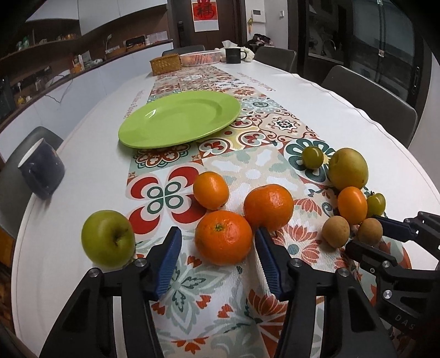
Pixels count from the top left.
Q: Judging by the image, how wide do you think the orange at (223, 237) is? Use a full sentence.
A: From the image, the width of the orange at (223, 237) is estimated at 4 cm.
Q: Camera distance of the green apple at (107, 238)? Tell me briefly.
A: The green apple at (107, 238) sits 10 cm from the camera.
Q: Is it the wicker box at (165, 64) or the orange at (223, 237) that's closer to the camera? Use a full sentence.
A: Looking at the wicker box at (165, 64) and the orange at (223, 237), what sits nearer the lens is the orange.
